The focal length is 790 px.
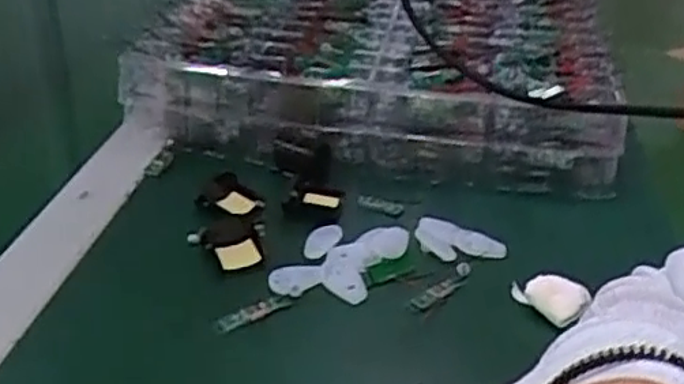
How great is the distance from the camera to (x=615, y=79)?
62.6 centimetres

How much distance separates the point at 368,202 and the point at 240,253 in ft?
0.38

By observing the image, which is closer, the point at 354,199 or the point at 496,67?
the point at 354,199

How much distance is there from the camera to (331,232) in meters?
0.55

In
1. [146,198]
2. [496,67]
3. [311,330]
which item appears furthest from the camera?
[496,67]

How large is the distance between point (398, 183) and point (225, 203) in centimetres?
13.5

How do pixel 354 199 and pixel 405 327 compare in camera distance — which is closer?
pixel 405 327

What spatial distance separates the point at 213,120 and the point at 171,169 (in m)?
0.06

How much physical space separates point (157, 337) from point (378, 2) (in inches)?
19.73

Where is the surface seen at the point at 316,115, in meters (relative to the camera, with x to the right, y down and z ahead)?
(-0.020, -0.062, 0.642)

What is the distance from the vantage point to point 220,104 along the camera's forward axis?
645 millimetres

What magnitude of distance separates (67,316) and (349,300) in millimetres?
166

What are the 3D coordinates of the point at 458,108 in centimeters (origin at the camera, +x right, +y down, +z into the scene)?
(9.1, -6.5, 61.3)

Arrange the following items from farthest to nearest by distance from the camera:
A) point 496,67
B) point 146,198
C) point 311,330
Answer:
point 496,67 > point 146,198 > point 311,330

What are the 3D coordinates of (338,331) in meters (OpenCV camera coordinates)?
(-0.002, 0.084, 0.479)

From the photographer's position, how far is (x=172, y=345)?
18.31 inches

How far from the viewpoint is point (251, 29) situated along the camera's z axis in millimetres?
745

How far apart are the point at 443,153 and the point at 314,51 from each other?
0.16 m

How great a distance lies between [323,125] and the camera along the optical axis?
0.64m

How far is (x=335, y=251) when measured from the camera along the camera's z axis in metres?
0.53

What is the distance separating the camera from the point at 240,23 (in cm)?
76.0

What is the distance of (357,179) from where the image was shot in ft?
2.05

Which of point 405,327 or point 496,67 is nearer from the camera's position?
point 405,327
